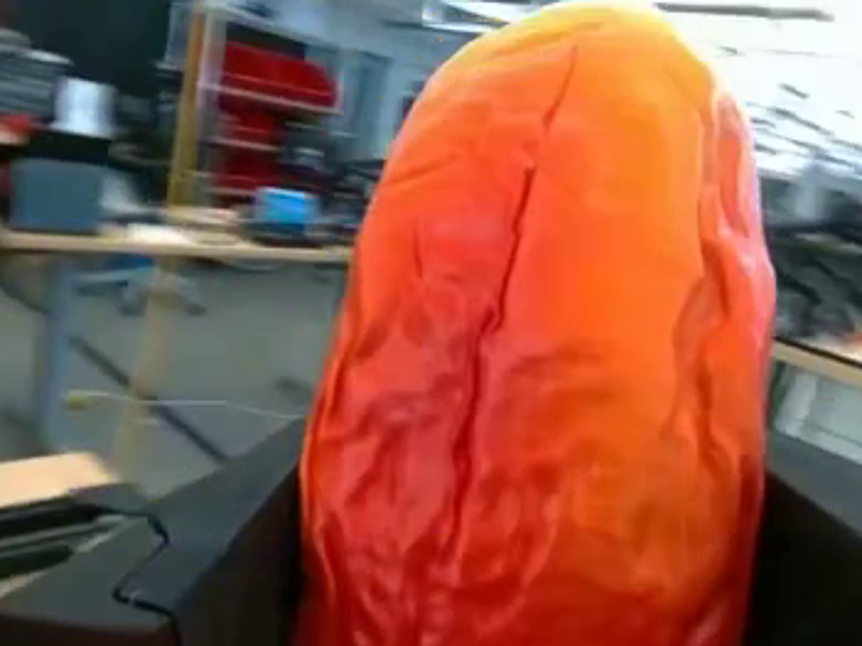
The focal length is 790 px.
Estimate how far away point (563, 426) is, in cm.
7.6
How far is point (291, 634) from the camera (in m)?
0.083
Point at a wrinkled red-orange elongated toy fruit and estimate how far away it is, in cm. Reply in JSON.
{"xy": [534, 443], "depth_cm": 7.6}
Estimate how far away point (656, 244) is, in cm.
8.2
